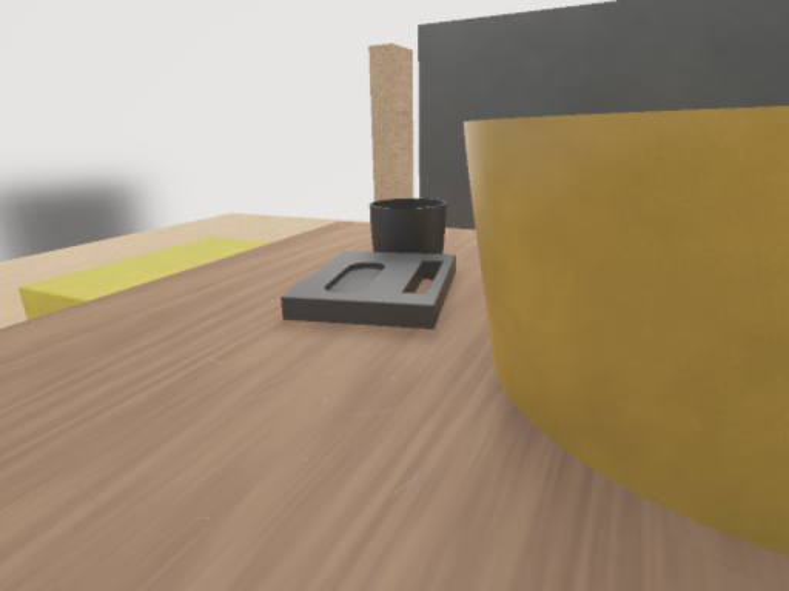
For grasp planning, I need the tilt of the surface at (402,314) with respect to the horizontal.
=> 90°.
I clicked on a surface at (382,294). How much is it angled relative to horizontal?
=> 1°.
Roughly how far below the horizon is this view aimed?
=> 19°.
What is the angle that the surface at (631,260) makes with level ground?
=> 81°.
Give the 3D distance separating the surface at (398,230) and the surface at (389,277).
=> 7cm.
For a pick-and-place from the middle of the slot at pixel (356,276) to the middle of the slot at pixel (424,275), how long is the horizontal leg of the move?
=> 4cm.
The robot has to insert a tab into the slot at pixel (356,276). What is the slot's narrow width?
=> 3cm.
